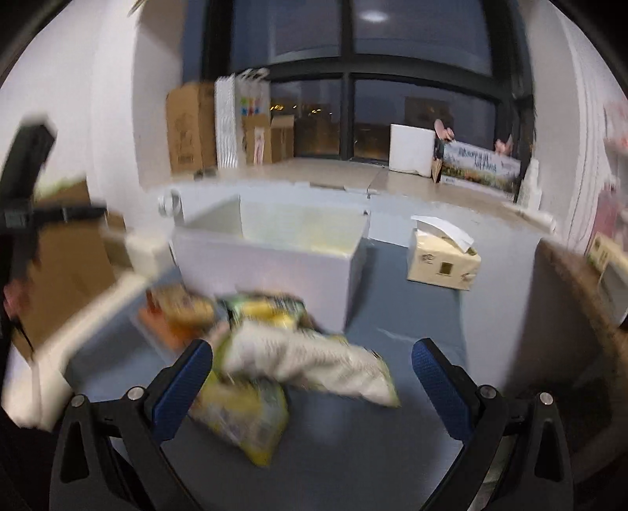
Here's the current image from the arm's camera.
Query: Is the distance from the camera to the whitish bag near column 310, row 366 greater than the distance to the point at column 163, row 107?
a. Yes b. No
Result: b
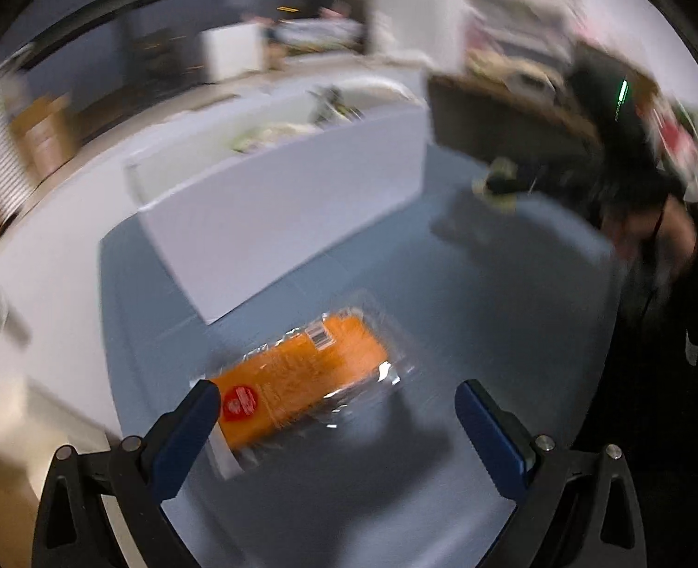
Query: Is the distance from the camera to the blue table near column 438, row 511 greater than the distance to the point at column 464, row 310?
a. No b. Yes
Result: a
